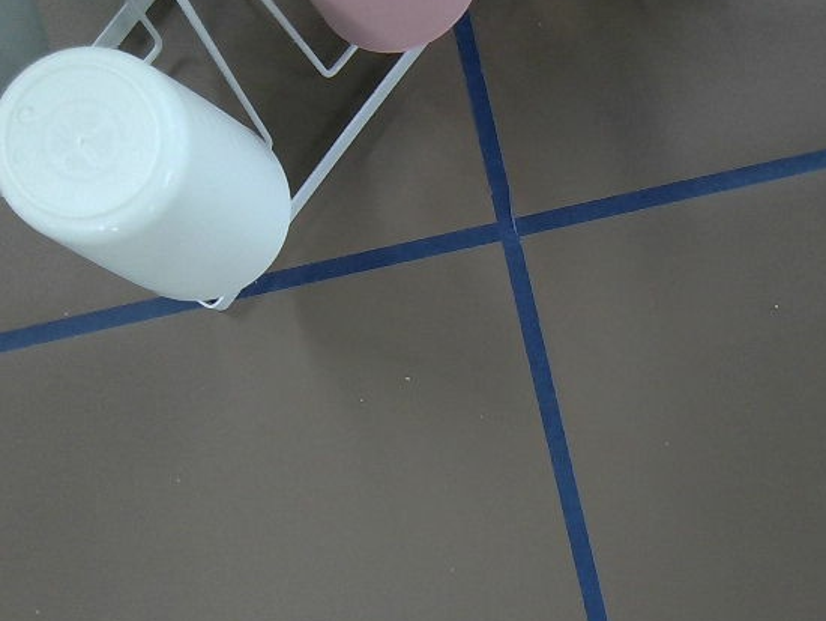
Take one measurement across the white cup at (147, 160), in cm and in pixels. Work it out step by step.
Real size ≈ 5.9 cm
Endpoints: (88, 259), (190, 90)
Size in pixels = √((190 − 88)² + (259 − 90)²) = 197 px
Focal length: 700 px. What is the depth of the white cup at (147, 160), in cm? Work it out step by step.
Distance from the camera = focal length × real size / size in pixels = 700 × 5.9 / 197 = 21.0 cm
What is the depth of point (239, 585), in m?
0.35
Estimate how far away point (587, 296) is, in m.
0.36
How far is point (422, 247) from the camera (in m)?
0.36
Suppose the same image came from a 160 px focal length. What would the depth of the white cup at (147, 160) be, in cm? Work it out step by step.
Distance from the camera = focal length × real size / size in pixels = 160 × 5.9 / 197 = 4.8 cm
